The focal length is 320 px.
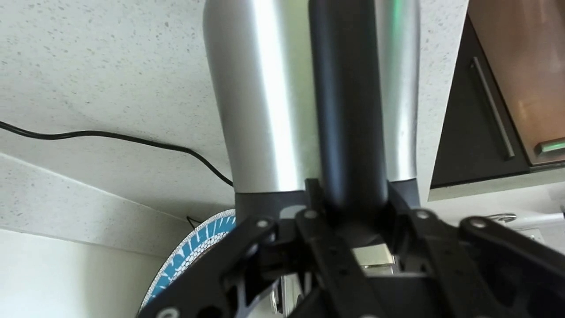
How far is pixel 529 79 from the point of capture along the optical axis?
89.5 centimetres

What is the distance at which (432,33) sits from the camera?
317mm

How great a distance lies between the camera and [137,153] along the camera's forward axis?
0.51m

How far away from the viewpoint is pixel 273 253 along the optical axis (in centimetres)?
11.7

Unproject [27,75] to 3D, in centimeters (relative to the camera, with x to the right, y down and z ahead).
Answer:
(-26.6, -8.8, 33.6)

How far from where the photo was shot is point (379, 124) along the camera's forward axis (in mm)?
133

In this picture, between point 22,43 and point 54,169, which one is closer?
point 22,43

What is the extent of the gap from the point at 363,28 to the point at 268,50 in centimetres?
4.9

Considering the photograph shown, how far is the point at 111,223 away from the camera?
0.65 metres

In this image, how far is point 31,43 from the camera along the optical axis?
0.30 m

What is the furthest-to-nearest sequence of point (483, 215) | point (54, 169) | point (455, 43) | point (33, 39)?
point (483, 215), point (54, 169), point (455, 43), point (33, 39)

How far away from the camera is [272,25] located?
0.15 metres

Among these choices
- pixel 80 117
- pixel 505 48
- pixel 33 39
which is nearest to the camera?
pixel 33 39

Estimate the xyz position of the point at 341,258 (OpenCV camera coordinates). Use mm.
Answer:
(16, 28, 93)

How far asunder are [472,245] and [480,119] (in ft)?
3.08

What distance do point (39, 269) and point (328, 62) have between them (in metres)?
0.60

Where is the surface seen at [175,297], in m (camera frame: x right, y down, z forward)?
(-0.028, 0.036, 0.084)

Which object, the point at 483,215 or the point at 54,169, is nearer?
the point at 54,169

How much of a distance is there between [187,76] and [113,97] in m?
0.10

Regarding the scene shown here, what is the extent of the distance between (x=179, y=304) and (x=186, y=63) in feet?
0.97

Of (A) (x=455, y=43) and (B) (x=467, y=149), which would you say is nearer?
(A) (x=455, y=43)

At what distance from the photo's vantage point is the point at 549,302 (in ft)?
0.31

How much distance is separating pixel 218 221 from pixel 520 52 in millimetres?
961
